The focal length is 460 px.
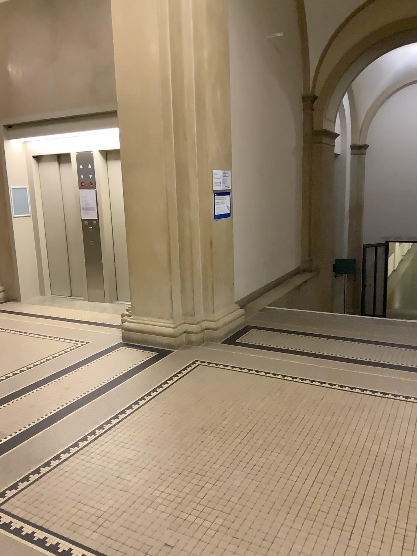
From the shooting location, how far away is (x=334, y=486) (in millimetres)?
2486

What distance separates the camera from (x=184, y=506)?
93.4 inches

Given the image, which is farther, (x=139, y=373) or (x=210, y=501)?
(x=139, y=373)

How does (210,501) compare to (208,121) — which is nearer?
(210,501)

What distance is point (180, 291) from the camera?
4898 millimetres

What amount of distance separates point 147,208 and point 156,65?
4.49 ft

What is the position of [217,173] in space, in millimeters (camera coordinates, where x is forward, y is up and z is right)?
(4875, 1035, 101)

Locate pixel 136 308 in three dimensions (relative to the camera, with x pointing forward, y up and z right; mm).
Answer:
(4938, -390, -756)

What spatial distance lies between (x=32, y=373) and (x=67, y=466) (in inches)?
63.2

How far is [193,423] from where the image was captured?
3211 mm

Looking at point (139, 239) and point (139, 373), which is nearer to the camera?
point (139, 373)

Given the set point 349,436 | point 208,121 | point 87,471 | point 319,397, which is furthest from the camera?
point 208,121

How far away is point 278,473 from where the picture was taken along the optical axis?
2611 mm

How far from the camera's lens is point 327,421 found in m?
3.17

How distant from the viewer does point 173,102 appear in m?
4.53

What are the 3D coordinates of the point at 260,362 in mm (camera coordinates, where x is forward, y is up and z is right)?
(4285, -842, 492)

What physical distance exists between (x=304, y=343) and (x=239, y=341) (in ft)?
2.20

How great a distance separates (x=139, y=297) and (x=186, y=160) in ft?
4.94

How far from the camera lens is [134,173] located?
180 inches

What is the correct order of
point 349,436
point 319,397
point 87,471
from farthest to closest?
1. point 319,397
2. point 349,436
3. point 87,471

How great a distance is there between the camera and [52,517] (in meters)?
2.32

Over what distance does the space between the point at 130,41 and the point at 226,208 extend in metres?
1.85

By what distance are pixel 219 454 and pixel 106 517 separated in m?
0.78
